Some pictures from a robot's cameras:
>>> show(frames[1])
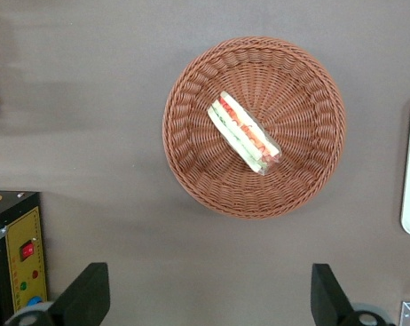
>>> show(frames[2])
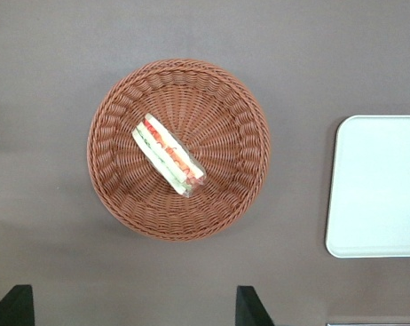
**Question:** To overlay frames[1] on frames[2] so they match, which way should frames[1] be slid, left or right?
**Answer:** left

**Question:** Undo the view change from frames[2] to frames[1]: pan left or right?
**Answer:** right

